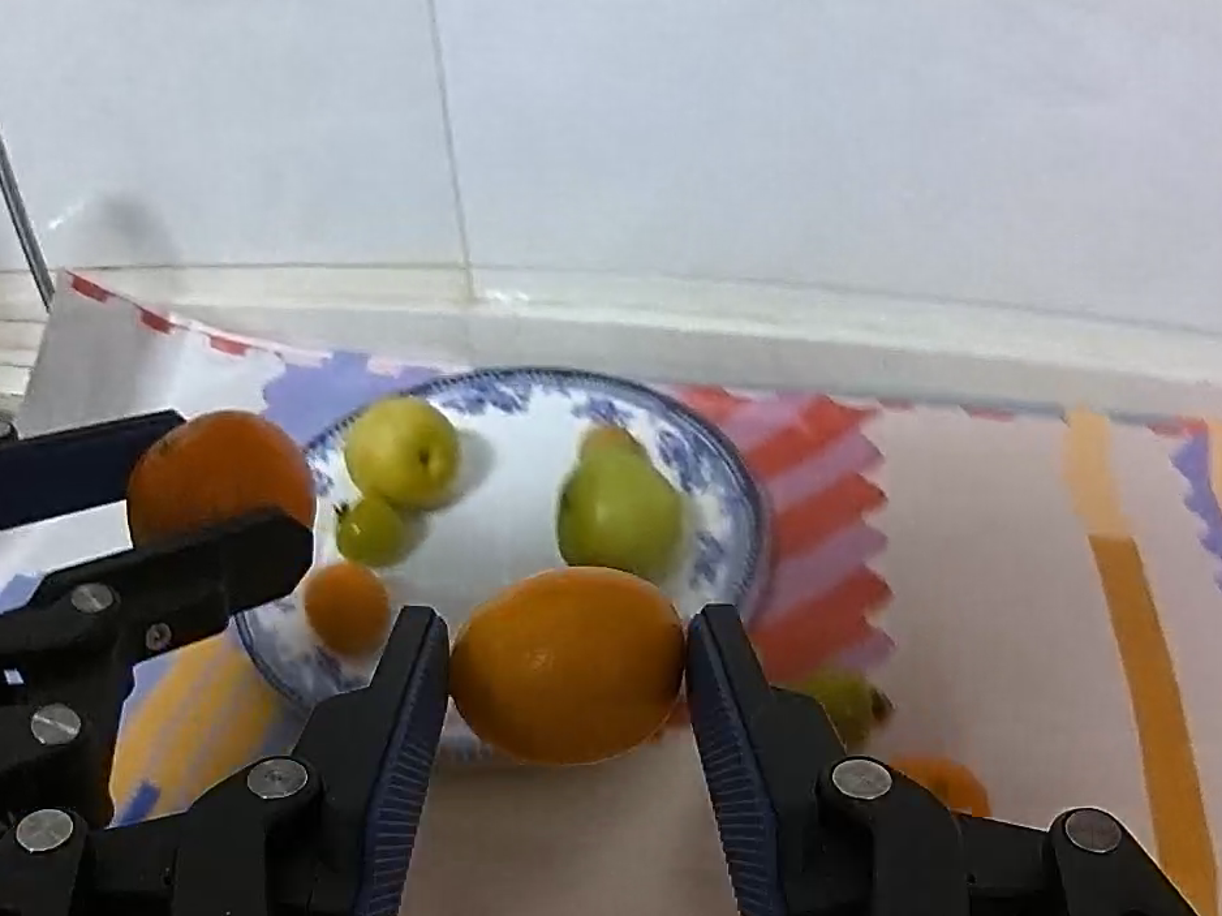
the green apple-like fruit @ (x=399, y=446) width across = 2 inches
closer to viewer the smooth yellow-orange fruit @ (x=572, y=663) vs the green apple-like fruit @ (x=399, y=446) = the smooth yellow-orange fruit
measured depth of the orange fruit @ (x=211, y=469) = 6 inches
